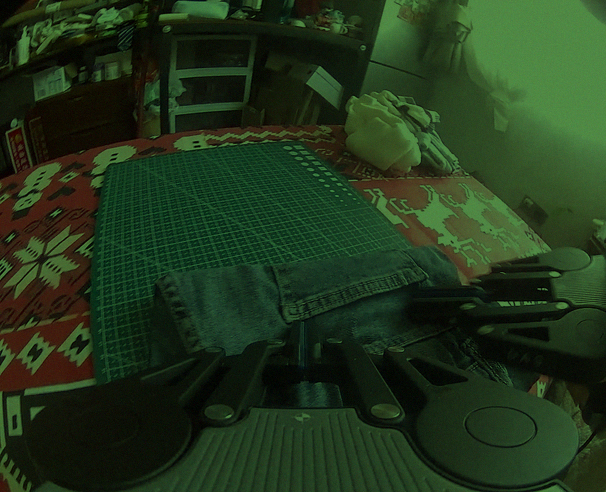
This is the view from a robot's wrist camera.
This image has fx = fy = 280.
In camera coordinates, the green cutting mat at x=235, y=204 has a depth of 28.1cm.
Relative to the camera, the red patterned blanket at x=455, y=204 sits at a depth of 38.5cm.
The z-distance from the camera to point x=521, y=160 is 106.2cm.
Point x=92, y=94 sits 82.0cm from the camera.
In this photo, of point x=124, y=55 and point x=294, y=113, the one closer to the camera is point x=124, y=55.
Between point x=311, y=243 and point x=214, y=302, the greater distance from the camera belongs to point x=311, y=243.
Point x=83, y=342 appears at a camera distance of 14.7cm.
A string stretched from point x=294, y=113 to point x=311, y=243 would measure 127.7cm.
